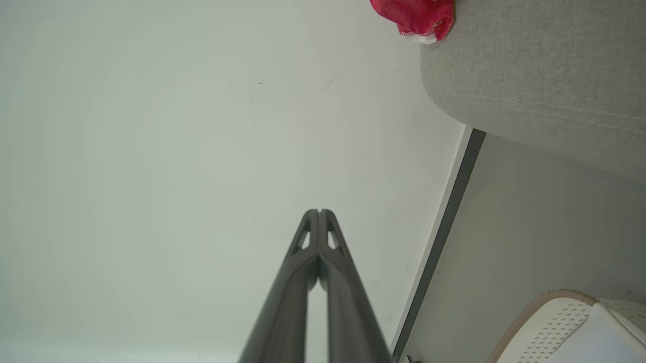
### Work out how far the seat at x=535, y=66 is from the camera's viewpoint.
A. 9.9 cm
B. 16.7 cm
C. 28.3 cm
B.

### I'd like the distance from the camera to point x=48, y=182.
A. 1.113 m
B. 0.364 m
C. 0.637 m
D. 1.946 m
C.

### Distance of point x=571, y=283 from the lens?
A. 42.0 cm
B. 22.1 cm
A.

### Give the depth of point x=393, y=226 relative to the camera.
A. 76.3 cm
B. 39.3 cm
A.

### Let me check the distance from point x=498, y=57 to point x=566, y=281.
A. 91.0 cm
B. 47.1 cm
B.

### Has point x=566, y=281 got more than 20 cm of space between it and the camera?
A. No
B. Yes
B.

